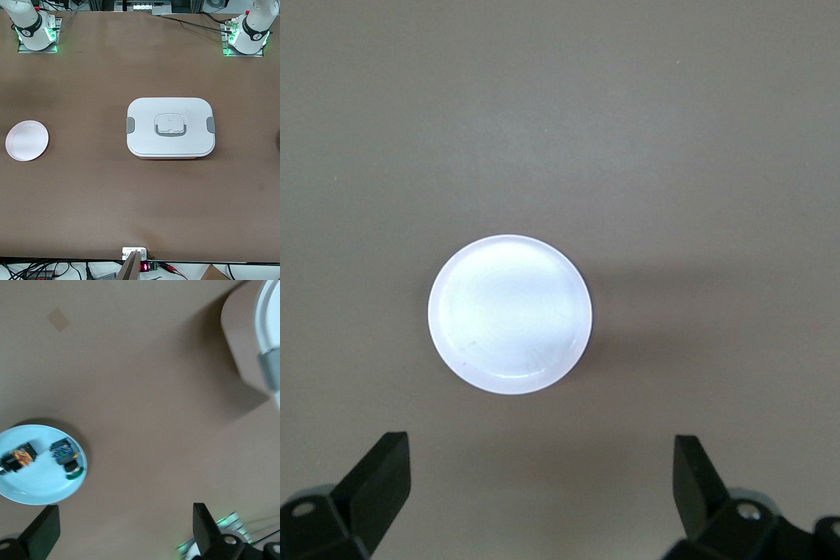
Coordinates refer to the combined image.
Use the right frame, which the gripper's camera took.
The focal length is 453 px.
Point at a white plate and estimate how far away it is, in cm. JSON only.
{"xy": [511, 316], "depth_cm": 52.6}
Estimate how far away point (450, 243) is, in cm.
51.5
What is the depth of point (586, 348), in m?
0.535
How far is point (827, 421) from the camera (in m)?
0.551
